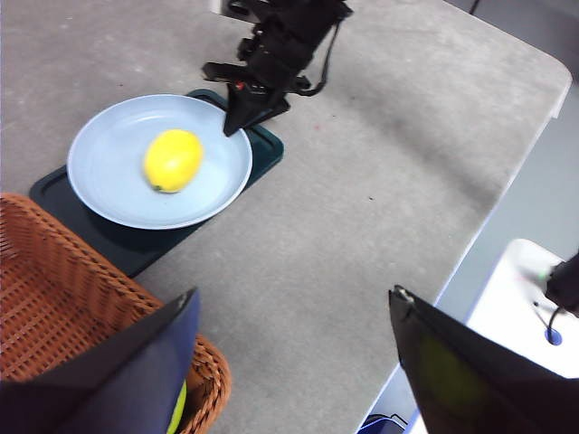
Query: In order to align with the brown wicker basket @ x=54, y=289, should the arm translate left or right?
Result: left
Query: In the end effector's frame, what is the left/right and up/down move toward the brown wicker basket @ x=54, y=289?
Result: left: 22.7 centimetres, down: 12.8 centimetres
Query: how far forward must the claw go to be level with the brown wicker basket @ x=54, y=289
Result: 22.6 centimetres
